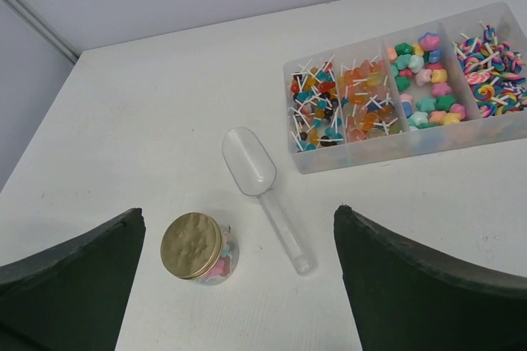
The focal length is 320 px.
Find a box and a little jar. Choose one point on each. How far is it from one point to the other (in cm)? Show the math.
Box: at (480, 131), depth: about 35.9 cm
Little jar: at (199, 246), depth: about 39.0 cm
Difference in the image plane: about 34.8 cm
Depth difference = 39.0 - 35.9 = 3.1 cm
Distance = sqrt(difference in the image plane^2 + depth difference^2) = sqrt(34.8^2 + 3.1^2) = 34.9 cm
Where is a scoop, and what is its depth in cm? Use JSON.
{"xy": [248, 160], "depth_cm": 50.0}
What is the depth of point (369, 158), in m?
0.42
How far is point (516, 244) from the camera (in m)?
0.33
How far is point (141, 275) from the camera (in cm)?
48.4
